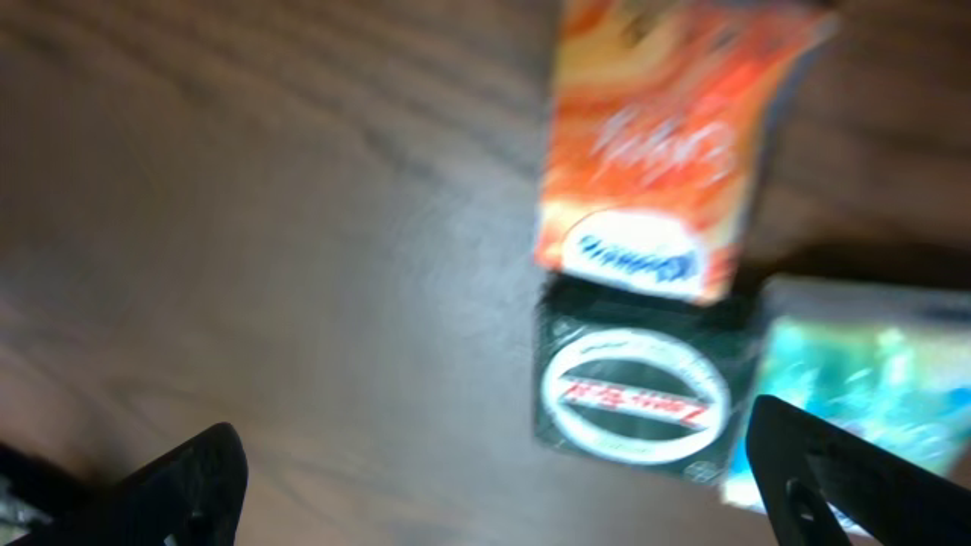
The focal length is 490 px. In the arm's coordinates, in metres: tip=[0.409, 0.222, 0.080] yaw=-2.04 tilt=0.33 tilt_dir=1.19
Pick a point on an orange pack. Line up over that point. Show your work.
Orange pack: at (675, 67)
Going straight down, the gripper lands at: (553, 291)
Gap right in the image ~ 0.025 m
Gap up in the image ~ 0.066 m
Image right, in the arm's axes = (cos(yaw), sin(yaw)) = (cos(-2.04), sin(-2.04)) = (-0.452, -0.892)
Image up, in the arm's axes = (-sin(yaw), cos(yaw)) = (0.892, -0.452)
Move = gap right * image right + gap up * image up = 0.025 * (-0.452, -0.892) + 0.066 * (0.892, -0.452) = (0.048, -0.052) m
Goal = tip + move = (0.409, 0.222) + (0.048, -0.052) = (0.457, 0.170) m
Length of the move = sqrt(0.048**2 + (-0.052)**2) = 0.071 m
Lined up before the move (within 0.02 m)? 0.071 >= 0.02, so no
